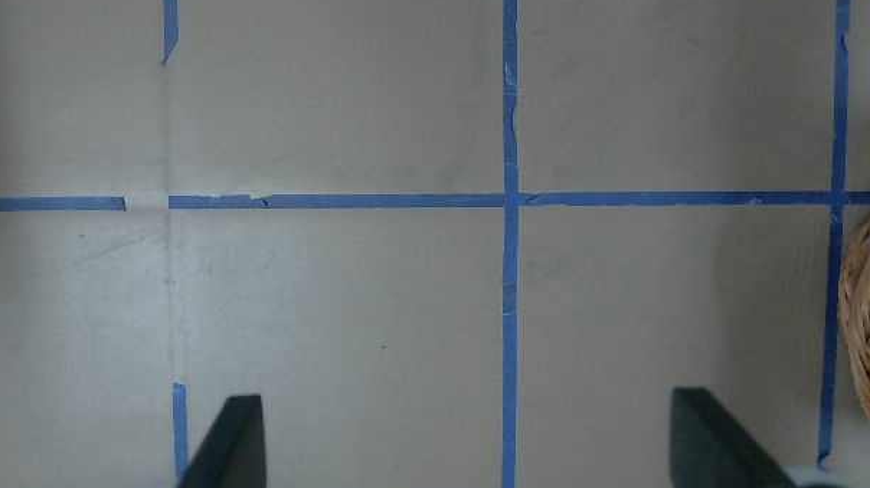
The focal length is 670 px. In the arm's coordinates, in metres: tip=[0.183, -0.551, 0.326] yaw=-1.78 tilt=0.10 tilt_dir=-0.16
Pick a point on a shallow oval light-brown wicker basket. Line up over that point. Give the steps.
Shallow oval light-brown wicker basket: at (850, 301)
Spot straight below the gripper: (434, 240)
Gap right in the picture ≈ 0.283 m
Gap up in the picture ≈ -0.044 m
Picture right, in the arm's axes = (cos(yaw), sin(yaw)) = (cos(-1.78), sin(-1.78)) = (-0.208, -0.978)
Picture up, in the arm's axes = (-sin(yaw), cos(yaw)) = (0.978, -0.208)
Move = gap right × picture right + gap up × picture up = 0.283 × (-0.208, -0.978) + (-0.044) × (0.978, -0.208) = (-0.102, -0.268) m
Goal = tip + move = (0.183, -0.551) + (-0.102, -0.268) = (0.081, -0.819) m
Length of the move = √((-0.102)² + (-0.268)²) = 0.287 m
Lined up to begin with (within 0.02 m)? 0.287 ≥ 0.02, so no
